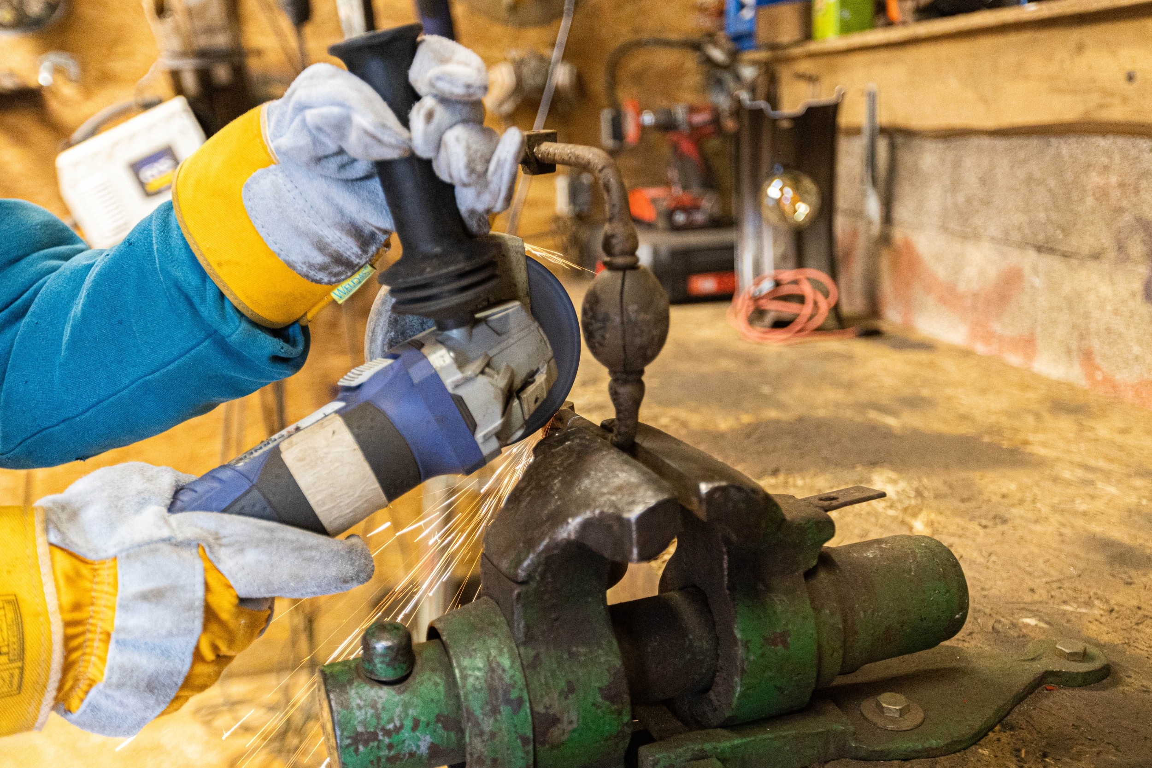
Estimate how far from the lens the angle grinder is. (Unit: inches) Format: JSON
Answer:
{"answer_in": 20.7}
If you measured straight from the glove cuff seen at (236, 231) to the grinding disc seen at (544, 314) with a ruler, what would you get, in inches? Format: JSON
Answer:
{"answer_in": 7.1}
The welding glove seen at (328, 184) is how far from the camera, in inches? Format: JSON
Answer:
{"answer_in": 22.1}
Could you figure out which of the white machine casing and the glove cuff seen at (236, 231) is farther away? Format: JSON
Answer:
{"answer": "white machine casing"}
